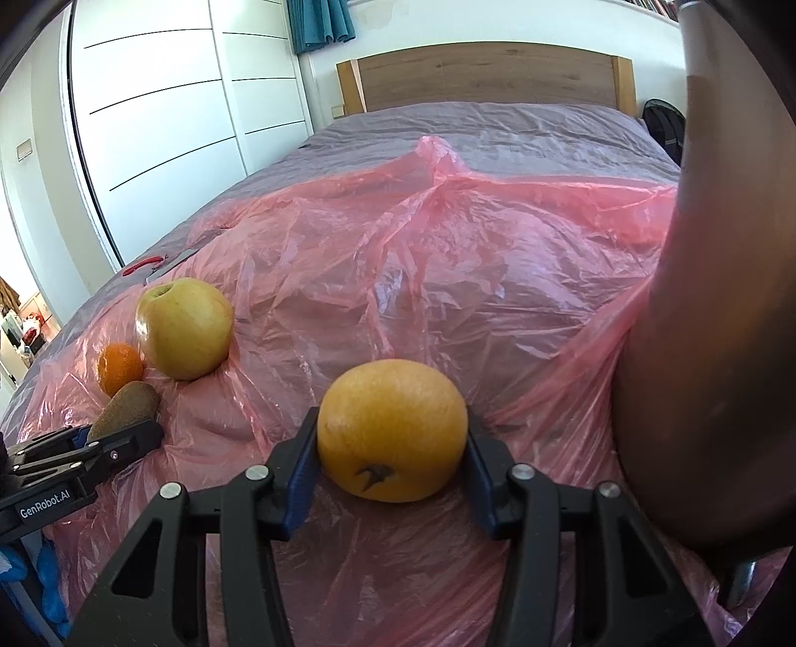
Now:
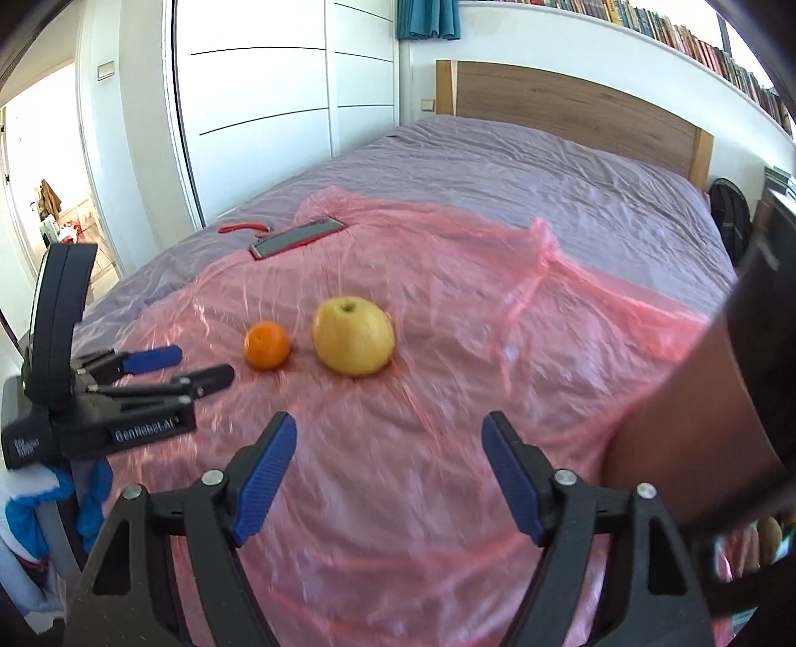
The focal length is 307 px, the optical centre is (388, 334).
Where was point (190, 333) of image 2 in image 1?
[74, 377]
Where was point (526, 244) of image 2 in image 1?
[416, 168]
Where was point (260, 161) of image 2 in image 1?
[175, 204]
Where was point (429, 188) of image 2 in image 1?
[325, 172]
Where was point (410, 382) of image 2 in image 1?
[240, 369]
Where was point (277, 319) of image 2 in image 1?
[136, 338]
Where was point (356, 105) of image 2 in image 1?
[264, 128]
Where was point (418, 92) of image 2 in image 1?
[326, 101]
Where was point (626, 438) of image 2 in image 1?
[643, 363]
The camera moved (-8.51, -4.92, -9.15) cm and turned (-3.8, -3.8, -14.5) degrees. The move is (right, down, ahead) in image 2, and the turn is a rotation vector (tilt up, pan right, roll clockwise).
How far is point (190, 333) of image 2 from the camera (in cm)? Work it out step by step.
Same point in image 1: (74, 377)
Lens distortion: too large to triangulate
Depth ≈ 30.1 cm
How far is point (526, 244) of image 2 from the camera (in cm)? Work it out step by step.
Same point in image 1: (416, 168)
Lens distortion: too large to triangulate
Depth ≈ 33.9 cm
